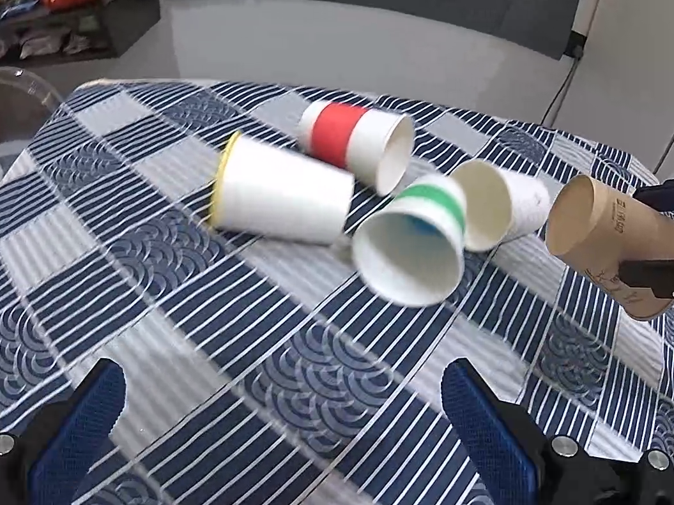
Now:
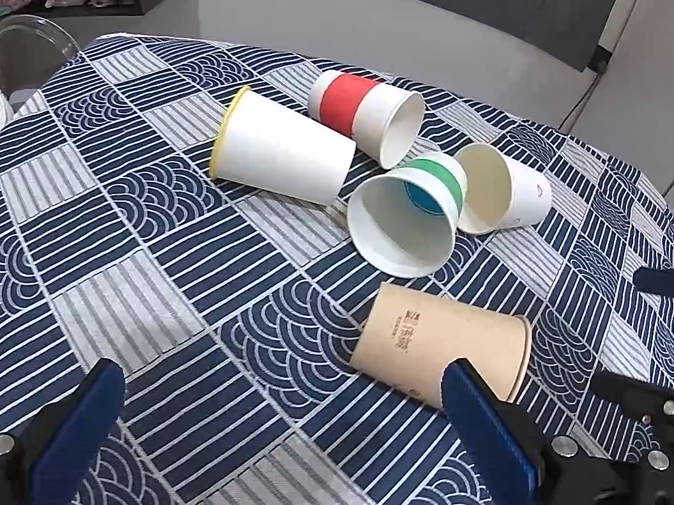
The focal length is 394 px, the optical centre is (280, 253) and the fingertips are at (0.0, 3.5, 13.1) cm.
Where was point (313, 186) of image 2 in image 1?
[316, 226]
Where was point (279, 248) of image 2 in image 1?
[289, 292]
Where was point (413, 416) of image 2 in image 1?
[440, 443]
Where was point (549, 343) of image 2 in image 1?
[563, 347]
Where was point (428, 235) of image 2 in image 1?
[436, 261]
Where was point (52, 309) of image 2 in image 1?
[70, 380]
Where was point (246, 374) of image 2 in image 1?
[273, 424]
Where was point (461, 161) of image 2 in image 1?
[457, 179]
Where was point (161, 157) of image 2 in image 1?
[159, 210]
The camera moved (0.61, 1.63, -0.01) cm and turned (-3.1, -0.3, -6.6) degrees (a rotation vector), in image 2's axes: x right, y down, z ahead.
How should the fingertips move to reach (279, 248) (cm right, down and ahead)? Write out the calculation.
Match in image 1: (289, 292)
Lens distortion: small
Corrected for the turn = (289, 292) rotated by (3.1, 0.3, 6.6) degrees = (288, 272)
Parallax in y = 272 - 248 = 24 px
Pixels from centre = 272 - 253 = 19 px
Depth = (focal length · move down - pixels from centre · move ahead) / parallax = (394 · 1.63 - 19 · (-0.01)) / 24 = (642.22 - (-0.19)) / 24 = 642.41 / 24 = 26.8 cm
Right of the camera = (x - centre x) · depth / focal length = (279 - 280) · 26.8 / 394 = -0.1 cm
Down from the camera = (y - centre y) · depth / focal length = (248 - 253) · 26.8 / 394 = -0.3 cm
From the fingertips = (right, down, depth) - fingertips = (-0.1, -0.3, 26.8) - (0.0, 3.5, 13.1) = (-0.1, -3.8, 13.7) cm
If I closed now, would that point be between the fingertips? no
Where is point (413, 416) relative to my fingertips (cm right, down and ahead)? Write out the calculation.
Match in image 1: (440, 443)
Lens distortion: too large to triangulate
Estimated depth ≈ 20.6 cm
Right of the camera ≈ 7.8 cm
Down from the camera ≈ 9.5 cm
From the fingertips = (right, down, depth) - fingertips = (7.8, 9.5, 20.6) - (0.0, 3.5, 13.1) = (7.8, 6.0, 7.5) cm
If I closed now, would that point be between the fingertips? no
